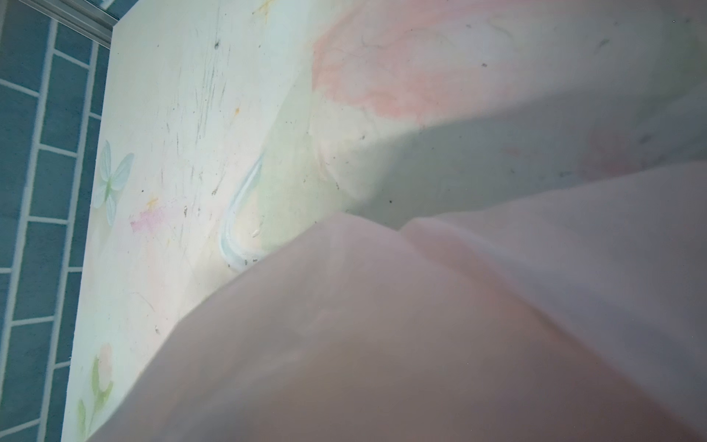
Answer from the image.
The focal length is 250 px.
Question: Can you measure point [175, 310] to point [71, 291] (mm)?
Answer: 302

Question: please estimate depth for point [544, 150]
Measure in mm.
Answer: 92

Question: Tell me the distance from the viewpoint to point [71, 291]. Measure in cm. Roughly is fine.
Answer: 36

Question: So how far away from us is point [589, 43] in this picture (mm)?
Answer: 88

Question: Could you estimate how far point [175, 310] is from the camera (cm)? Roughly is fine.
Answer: 21

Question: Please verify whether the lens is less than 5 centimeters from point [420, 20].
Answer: no

